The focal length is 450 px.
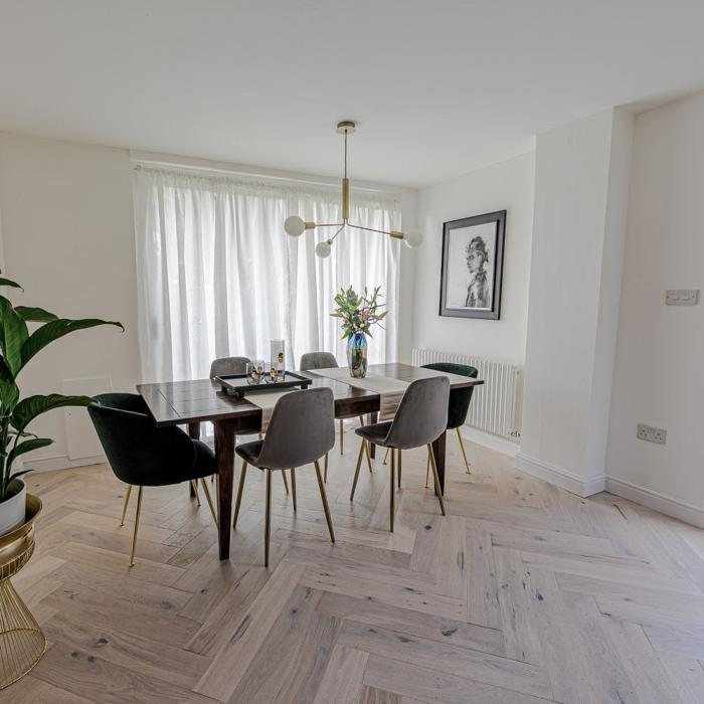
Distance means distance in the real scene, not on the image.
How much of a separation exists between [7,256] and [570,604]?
13.7 ft

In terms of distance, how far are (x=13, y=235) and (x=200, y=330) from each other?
1495 millimetres

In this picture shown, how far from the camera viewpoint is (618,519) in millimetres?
2779

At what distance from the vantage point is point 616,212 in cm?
290

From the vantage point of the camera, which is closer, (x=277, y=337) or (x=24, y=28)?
(x=24, y=28)

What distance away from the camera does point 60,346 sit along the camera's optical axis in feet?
11.5

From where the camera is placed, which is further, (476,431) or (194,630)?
(476,431)

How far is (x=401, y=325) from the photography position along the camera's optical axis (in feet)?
16.6

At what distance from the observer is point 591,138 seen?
2.91 metres

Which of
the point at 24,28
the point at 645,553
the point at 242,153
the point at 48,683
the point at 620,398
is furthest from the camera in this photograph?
the point at 242,153

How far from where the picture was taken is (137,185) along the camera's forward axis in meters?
3.70

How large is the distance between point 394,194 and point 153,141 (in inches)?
96.1

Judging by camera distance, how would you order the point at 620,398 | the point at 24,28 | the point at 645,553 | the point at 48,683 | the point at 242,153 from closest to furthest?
the point at 48,683, the point at 24,28, the point at 645,553, the point at 620,398, the point at 242,153

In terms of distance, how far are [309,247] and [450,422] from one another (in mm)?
2262

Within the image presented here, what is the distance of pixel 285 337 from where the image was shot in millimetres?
4379

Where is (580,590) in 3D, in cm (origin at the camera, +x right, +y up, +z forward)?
(108, -113, 212)

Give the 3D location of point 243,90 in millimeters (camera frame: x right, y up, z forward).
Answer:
(-619, 1499, 2568)

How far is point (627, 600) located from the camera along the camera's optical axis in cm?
205

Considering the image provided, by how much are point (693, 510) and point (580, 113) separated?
2.56 meters

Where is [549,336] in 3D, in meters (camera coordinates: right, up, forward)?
(1.44, 0.11, 3.27)

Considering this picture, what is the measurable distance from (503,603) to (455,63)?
8.55 ft

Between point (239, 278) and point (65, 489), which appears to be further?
point (239, 278)

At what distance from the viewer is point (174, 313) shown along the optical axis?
390 cm
